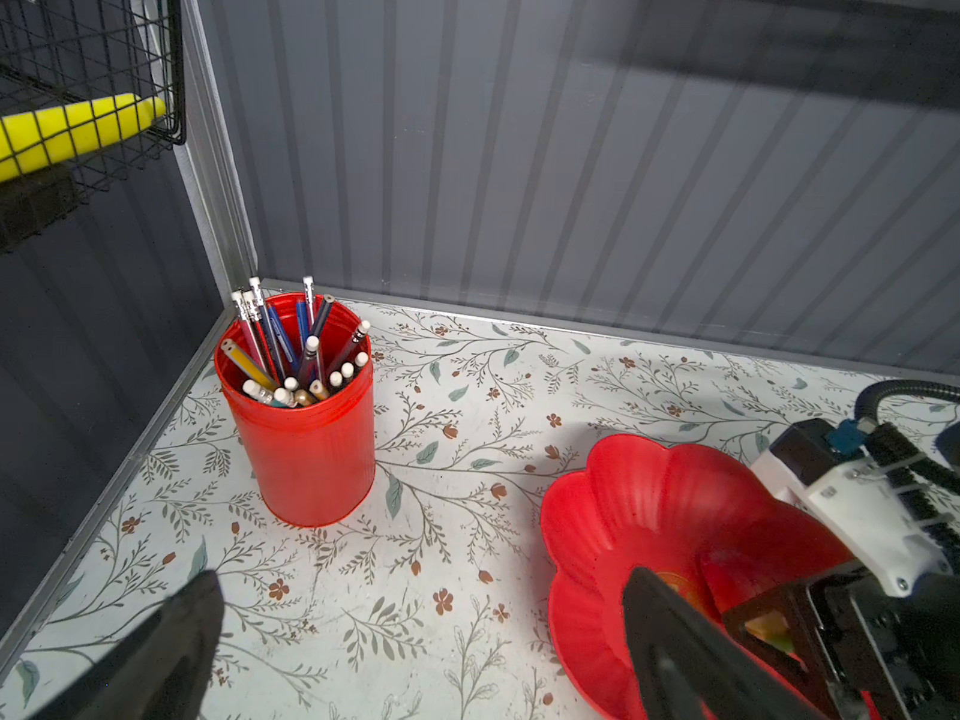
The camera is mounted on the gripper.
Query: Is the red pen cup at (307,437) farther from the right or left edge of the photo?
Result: right
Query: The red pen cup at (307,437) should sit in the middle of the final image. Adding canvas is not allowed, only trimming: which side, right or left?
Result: right
